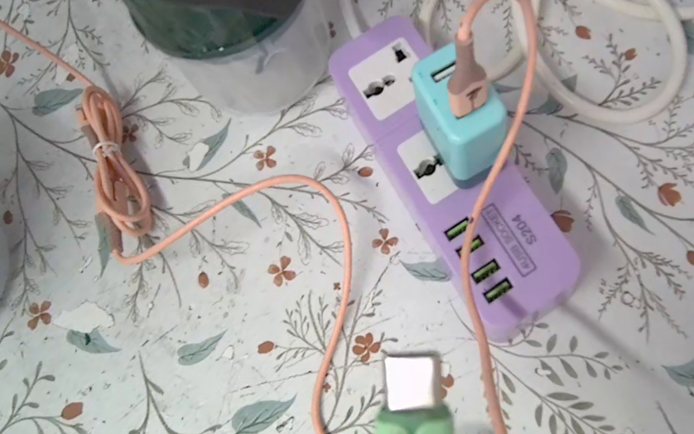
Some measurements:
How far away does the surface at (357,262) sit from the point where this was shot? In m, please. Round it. approx. 0.28 m
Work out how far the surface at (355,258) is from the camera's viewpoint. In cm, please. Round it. approx. 28 cm
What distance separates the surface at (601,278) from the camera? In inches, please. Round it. approx. 10 in
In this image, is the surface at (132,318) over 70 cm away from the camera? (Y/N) N
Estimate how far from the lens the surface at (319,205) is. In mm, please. approx. 299 mm
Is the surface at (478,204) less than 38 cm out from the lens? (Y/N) Y
